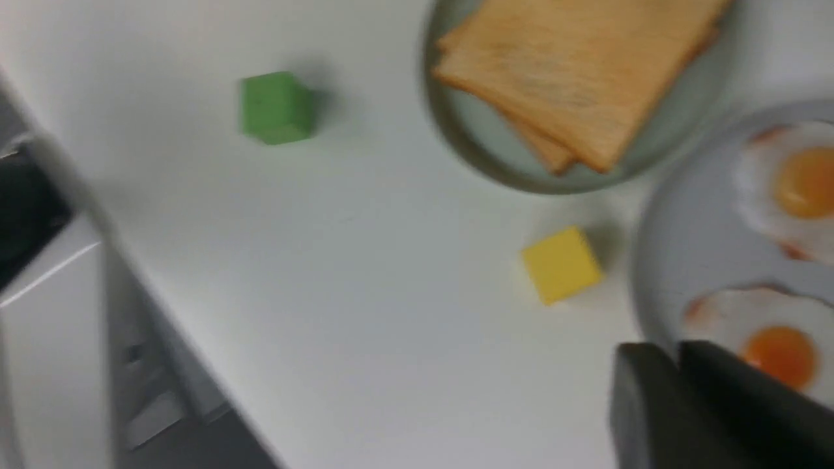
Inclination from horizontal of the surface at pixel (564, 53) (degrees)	8 deg
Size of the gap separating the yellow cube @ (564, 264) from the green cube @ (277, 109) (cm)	16.6 centimeters
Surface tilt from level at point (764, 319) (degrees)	4 deg
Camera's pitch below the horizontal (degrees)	74 deg
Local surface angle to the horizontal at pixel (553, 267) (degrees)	1 deg
